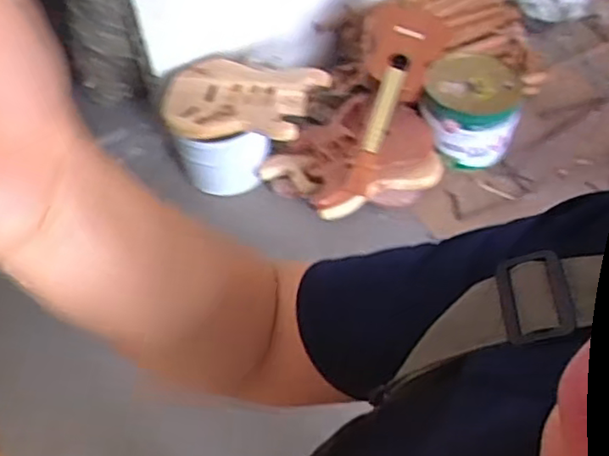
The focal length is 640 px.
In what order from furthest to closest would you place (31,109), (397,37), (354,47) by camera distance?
(354,47) > (397,37) > (31,109)

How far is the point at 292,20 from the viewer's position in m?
2.06

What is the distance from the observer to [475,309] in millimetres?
272

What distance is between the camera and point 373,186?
5.573 ft

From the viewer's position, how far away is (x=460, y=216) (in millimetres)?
1723

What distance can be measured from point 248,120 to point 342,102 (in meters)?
0.34

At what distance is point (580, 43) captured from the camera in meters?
1.92

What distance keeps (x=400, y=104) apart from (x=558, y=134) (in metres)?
0.50

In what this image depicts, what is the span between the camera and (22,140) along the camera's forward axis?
0.575ft

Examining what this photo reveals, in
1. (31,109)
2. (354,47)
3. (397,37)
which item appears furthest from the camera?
(354,47)

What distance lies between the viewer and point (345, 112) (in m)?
1.89

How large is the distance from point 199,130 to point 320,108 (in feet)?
1.26

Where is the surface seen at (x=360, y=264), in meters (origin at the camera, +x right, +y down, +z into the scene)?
(0.031, 0.020, 0.356)

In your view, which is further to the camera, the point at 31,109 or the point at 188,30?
the point at 188,30

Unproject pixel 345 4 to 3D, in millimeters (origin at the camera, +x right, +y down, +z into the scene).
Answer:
(133, -720, 2056)

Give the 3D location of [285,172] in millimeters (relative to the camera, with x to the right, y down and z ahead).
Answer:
(-53, -155, 1786)

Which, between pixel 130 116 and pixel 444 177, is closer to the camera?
pixel 444 177

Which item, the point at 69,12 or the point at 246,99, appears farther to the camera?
the point at 69,12

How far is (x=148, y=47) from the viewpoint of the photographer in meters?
1.82

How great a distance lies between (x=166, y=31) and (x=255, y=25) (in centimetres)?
29.9

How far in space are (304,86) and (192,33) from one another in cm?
40.6

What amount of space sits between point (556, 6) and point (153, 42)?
1.24 m

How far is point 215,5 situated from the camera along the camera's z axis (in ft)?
6.12
